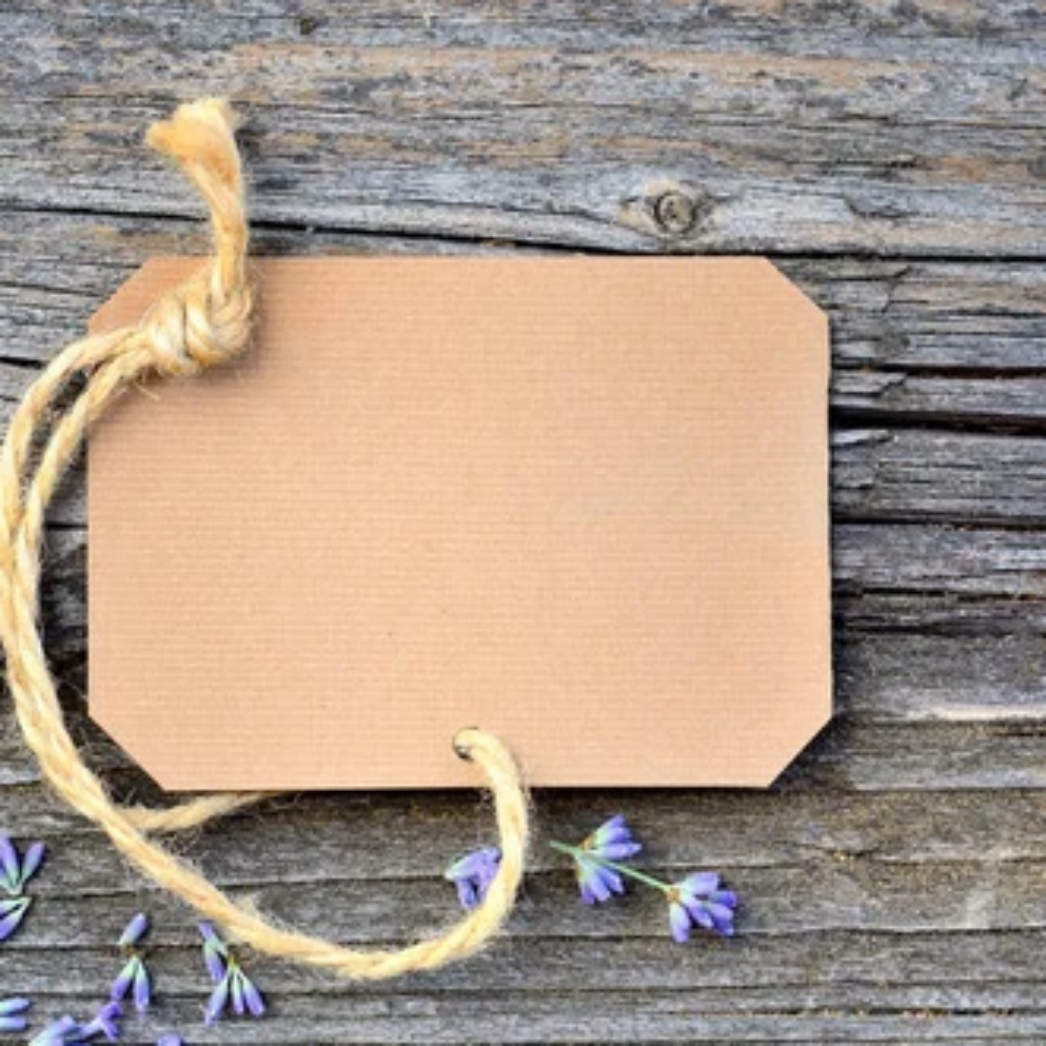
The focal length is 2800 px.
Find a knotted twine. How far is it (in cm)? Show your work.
Pixel: (17, 573)
Opposite edges: (150, 131), (289, 959)
Span in pixels = sqrt((289 - 150)**2 + (959 - 131)**2) = 840 px
Real span ~ 12.5 cm
Distance from the camera = focal length * real span / span in pixels = 2800 * 12.5 / 840 = 41.7 cm
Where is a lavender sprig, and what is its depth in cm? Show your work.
Pixel: (677, 895)
Opposite edges: (548, 842), (731, 921)
Span in pixels = sqrt((731 - 548)**2 + (921 - 842)**2) = 199 px
Real span ~ 3.1 cm
Distance from the camera = focal length * real span / span in pixels = 2800 * 3.1 / 199 = 43.6 cm
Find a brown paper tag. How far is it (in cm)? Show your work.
Pixel: (469, 529)
Opposite edges: (96, 573), (823, 491)
Span in pixels = sqrt((823 - 96)**2 + (573 - 491)**2) = 732 px
Real span ~ 11.1 cm
Distance from the camera = focal length * real span / span in pixels = 2800 * 11.1 / 732 = 42.5 cm
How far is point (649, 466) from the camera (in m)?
0.426
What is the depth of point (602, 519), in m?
0.426
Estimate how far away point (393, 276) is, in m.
0.428
